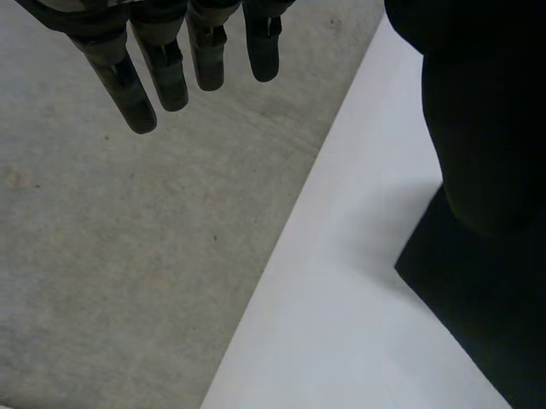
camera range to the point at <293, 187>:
22.9in
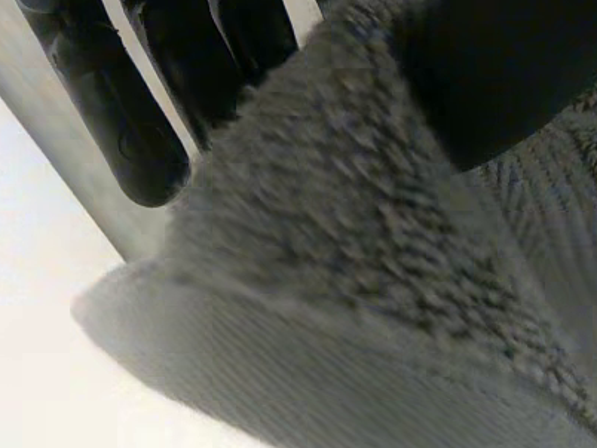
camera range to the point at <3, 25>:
27.8in
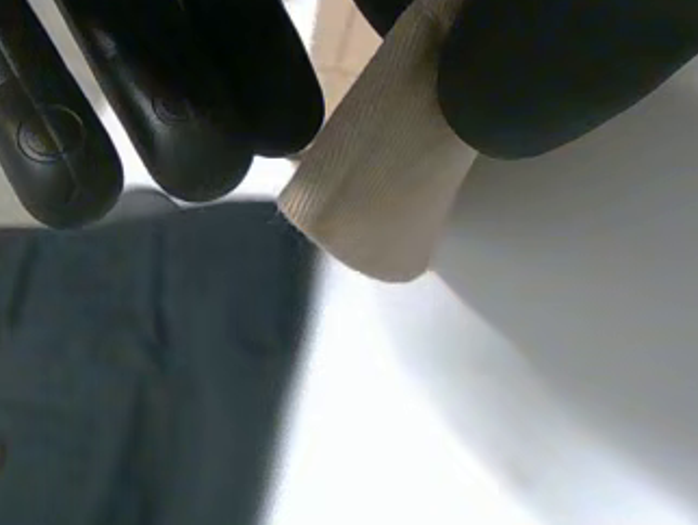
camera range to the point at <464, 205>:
10.6in
